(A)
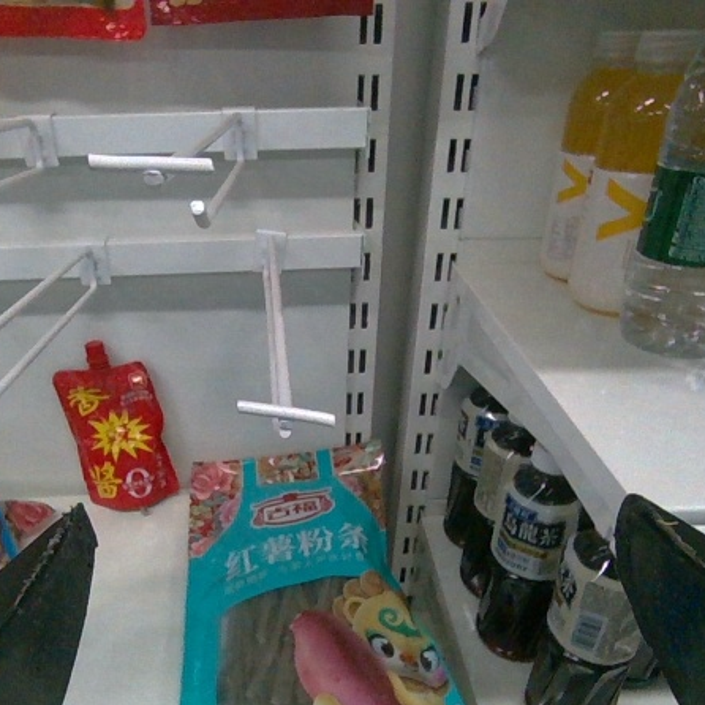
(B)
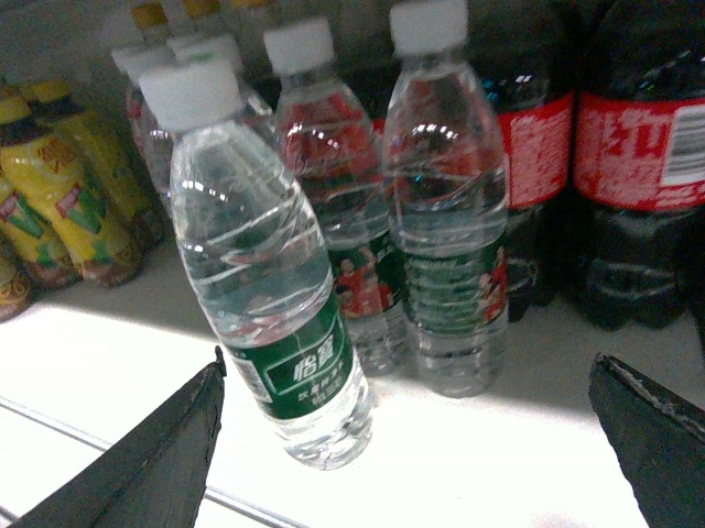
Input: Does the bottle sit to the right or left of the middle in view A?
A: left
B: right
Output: B: right
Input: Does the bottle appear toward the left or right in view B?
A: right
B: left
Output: B: left
